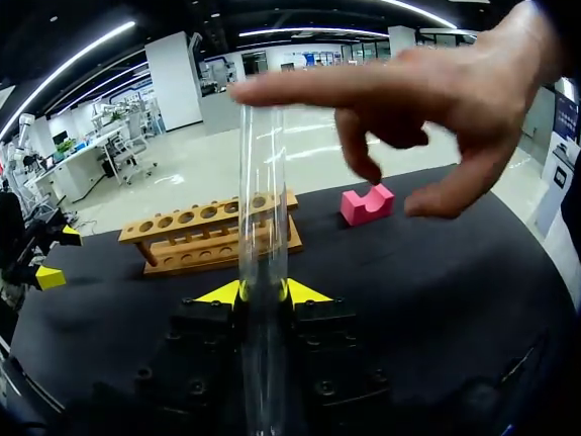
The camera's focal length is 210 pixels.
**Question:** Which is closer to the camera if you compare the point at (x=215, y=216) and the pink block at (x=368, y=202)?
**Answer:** the point at (x=215, y=216)

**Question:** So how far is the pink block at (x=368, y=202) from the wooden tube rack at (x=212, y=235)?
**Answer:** 9.9 inches

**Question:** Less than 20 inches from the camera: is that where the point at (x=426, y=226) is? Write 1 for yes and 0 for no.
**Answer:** 1

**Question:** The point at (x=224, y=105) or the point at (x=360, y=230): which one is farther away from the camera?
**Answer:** the point at (x=224, y=105)

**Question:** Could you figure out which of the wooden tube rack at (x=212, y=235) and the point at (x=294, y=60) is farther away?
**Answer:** the point at (x=294, y=60)

